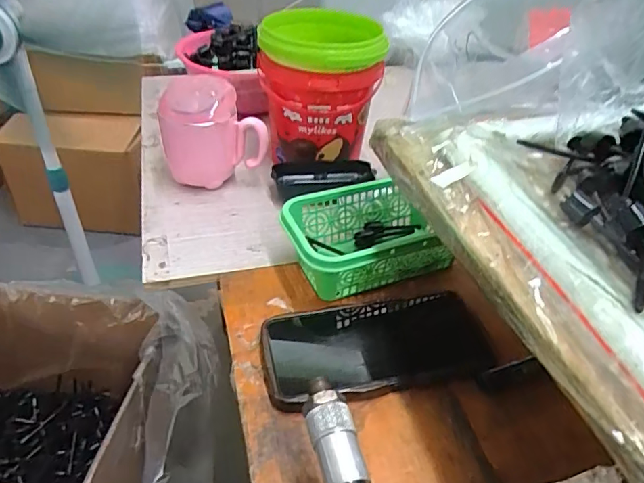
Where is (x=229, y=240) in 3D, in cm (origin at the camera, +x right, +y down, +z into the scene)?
(-8.9, -0.1, 47.6)

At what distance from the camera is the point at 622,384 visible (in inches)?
7.33

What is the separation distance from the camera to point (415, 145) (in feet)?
1.119

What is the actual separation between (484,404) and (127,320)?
59.9 centimetres

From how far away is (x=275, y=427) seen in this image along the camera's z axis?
1.068 ft

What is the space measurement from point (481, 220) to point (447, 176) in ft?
0.148

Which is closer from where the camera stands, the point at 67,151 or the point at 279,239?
the point at 279,239

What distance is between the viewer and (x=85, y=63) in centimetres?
135.9

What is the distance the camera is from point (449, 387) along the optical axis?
352 mm

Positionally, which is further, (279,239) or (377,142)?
(279,239)

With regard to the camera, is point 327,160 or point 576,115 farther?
point 327,160

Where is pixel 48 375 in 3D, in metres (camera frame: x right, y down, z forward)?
(-0.494, 0.242, 0.895)

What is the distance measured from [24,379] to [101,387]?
0.469 ft

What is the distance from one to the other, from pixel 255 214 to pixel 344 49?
18.5cm

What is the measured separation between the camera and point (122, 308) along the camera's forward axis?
2.503ft

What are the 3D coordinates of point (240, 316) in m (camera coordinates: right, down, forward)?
(-0.066, 0.061, 0.399)

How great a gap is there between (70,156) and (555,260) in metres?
1.512

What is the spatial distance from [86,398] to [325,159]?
2.224 feet

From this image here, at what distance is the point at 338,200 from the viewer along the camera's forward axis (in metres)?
0.449

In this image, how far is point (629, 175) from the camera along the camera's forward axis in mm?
275

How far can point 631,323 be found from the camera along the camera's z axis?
19.8cm

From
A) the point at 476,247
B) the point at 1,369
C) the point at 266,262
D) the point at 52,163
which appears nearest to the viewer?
the point at 476,247

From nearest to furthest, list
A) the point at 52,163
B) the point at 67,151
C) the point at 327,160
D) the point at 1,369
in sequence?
the point at 327,160
the point at 1,369
the point at 52,163
the point at 67,151
